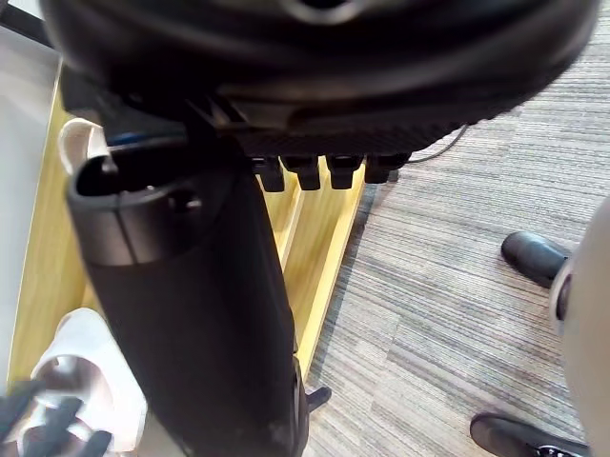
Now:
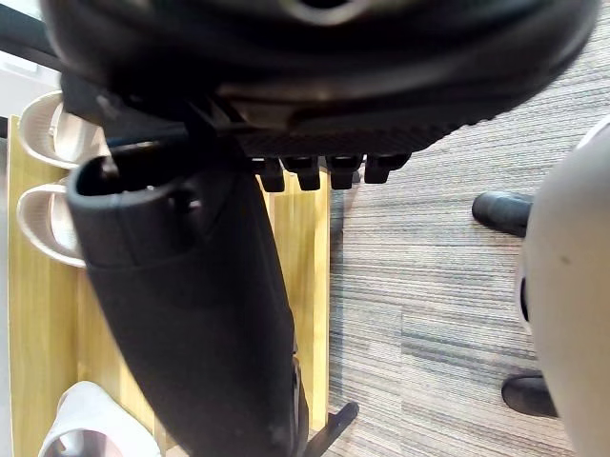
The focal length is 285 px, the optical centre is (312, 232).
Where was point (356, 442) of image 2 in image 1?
[320, 423]
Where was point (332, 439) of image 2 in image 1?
hidden
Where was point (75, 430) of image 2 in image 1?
[72, 355]
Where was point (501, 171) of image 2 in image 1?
[545, 215]
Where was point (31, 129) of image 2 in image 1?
hidden
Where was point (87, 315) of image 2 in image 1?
hidden
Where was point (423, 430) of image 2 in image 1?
[385, 433]
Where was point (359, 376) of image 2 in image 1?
[340, 367]
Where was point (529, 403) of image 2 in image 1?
[493, 442]
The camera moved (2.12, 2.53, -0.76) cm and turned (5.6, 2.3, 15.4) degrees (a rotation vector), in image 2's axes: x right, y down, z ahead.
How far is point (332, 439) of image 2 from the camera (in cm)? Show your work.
In image 1: hidden, so can't triangulate
Depth by eye ~ 54.6 cm
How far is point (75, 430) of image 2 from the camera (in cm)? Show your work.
In image 1: (72, 355)
Lens distortion: too large to triangulate
Depth by eye ~ 29.8 cm
